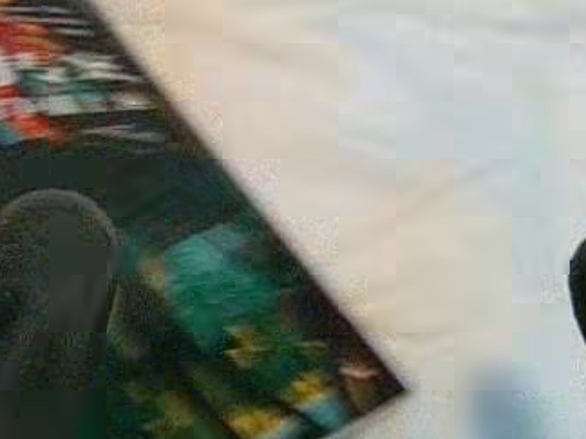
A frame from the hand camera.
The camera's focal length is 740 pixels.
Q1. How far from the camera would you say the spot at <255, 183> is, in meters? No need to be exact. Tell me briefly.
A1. Relative to the camera, the spot at <255, 183> sits at a depth of 0.21 m.

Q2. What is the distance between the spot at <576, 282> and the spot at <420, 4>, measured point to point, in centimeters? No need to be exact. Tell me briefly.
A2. The Euclidean distance from the spot at <576, 282> to the spot at <420, 4> measures 16 cm.

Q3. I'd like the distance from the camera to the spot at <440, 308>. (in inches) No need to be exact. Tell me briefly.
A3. Relative to the camera, the spot at <440, 308> sits at a depth of 7 in.

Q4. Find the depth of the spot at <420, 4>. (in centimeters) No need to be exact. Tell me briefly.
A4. Measured from the camera, the spot at <420, 4> is 24 cm away.

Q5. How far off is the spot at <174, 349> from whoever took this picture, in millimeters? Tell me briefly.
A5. From the viewpoint of this photo, the spot at <174, 349> is 150 mm away.

